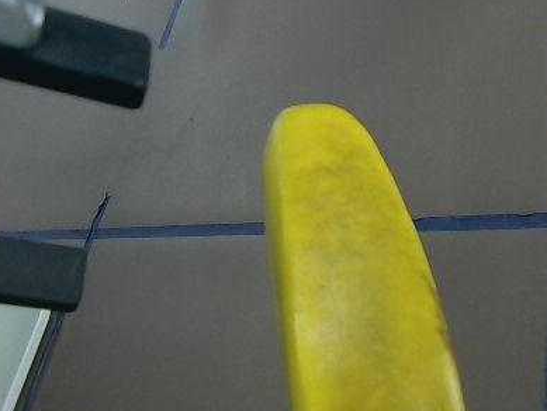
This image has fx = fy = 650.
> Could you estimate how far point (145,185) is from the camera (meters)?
0.585
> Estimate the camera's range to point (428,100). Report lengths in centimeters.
45.1
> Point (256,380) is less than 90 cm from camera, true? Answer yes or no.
Yes
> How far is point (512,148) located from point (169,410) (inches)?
11.4
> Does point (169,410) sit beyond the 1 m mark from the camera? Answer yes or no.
No
